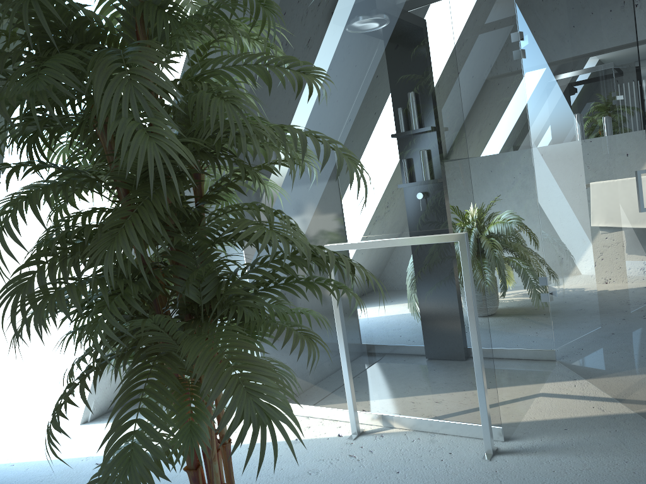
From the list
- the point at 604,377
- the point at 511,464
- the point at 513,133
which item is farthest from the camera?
the point at 513,133

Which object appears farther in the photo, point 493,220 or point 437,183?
point 493,220

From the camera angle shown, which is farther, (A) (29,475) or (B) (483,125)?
(B) (483,125)

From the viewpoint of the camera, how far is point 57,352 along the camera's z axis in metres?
3.15

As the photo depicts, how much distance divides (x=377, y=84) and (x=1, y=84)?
145cm

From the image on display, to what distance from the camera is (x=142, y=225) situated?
1126 mm

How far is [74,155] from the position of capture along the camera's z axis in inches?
58.9

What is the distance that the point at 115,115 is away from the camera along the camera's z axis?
39.6 inches

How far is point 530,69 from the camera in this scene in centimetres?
284

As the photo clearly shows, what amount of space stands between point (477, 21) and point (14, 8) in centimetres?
259

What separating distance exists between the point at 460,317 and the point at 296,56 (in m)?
1.35

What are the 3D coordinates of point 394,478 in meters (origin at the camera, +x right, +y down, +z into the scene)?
(0.27, 0.88, 2.07)

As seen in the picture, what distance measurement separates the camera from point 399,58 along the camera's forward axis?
2.24 m

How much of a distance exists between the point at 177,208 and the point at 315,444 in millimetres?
1516

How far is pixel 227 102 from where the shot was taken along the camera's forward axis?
1060 mm

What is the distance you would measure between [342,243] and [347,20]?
94 cm

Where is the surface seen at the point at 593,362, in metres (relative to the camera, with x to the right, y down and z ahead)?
(1.27, 0.56, 2.62)

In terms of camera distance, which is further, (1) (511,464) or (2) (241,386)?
(1) (511,464)

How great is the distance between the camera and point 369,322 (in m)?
2.50

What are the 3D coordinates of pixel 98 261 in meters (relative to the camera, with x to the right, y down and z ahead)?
(-0.43, 0.04, 1.08)

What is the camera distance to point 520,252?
3079mm

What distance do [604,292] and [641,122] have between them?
2.56 ft

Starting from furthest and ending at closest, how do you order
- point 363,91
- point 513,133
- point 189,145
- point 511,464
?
point 513,133, point 363,91, point 511,464, point 189,145
